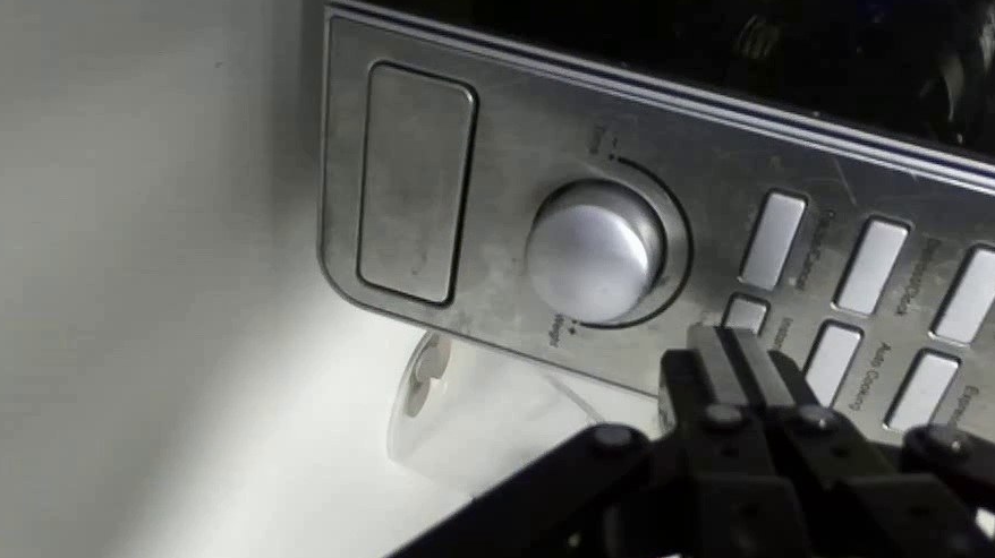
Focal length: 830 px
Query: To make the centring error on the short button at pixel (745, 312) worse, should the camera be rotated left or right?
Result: left
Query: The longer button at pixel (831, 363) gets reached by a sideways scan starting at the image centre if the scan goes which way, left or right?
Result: right
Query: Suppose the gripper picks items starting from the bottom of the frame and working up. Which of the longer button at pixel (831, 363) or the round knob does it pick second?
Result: the round knob
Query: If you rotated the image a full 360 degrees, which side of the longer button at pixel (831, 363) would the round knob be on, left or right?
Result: left
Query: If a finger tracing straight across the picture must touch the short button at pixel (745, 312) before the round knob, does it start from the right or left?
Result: right
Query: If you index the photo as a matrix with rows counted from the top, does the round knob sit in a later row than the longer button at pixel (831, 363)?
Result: no
